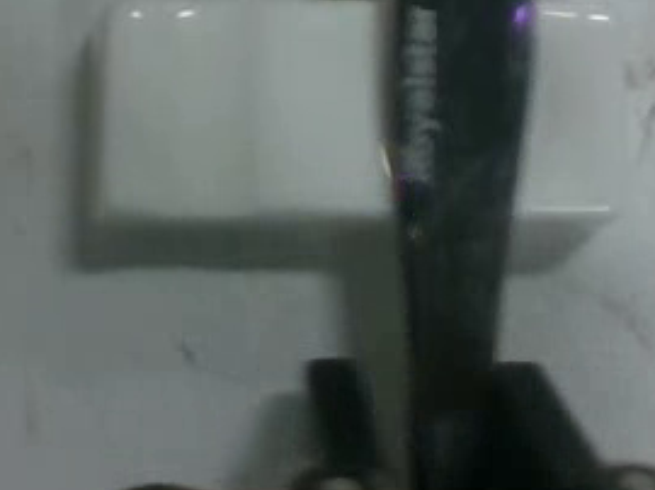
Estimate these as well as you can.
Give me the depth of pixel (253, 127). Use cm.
~19.2 cm
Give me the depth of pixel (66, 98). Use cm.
~20.6 cm
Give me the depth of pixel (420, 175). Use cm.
~19.2 cm
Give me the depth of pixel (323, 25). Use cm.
~19.4 cm
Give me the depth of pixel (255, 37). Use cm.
~19.3 cm
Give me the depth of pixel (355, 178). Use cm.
~19.4 cm
